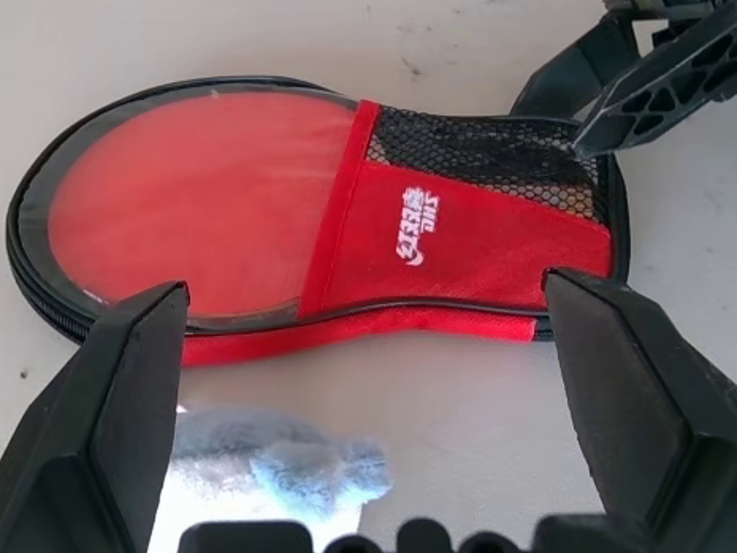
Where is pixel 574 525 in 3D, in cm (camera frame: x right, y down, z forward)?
(2.1, 2.5, 6.4)

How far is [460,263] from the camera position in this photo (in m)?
0.28

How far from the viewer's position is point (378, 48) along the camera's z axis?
0.42 meters

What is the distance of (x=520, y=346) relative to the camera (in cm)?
27.6

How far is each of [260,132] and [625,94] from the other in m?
0.18

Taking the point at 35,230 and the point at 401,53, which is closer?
the point at 35,230

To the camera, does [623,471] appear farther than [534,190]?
No

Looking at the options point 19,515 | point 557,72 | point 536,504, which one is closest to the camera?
point 19,515

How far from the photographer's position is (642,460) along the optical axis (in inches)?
3.37

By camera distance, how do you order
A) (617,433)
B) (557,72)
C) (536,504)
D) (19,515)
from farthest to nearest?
(557,72)
(536,504)
(617,433)
(19,515)

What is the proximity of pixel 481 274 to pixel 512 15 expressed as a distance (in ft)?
0.84

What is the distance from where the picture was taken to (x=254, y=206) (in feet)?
1.00

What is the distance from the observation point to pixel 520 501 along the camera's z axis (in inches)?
9.21

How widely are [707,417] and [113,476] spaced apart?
75 millimetres

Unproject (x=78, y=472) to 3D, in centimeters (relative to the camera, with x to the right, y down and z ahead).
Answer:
(-3.6, 2.4, 7.5)

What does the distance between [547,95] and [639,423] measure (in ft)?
0.95

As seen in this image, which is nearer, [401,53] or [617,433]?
[617,433]

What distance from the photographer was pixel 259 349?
264 millimetres

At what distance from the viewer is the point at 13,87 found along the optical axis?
399 millimetres

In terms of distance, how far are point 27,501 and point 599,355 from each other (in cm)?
8.3

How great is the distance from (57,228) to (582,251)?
24.7 centimetres

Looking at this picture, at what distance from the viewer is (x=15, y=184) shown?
338 millimetres

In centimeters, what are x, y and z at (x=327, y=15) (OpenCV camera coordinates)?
(-3.0, -18.9, 45.0)
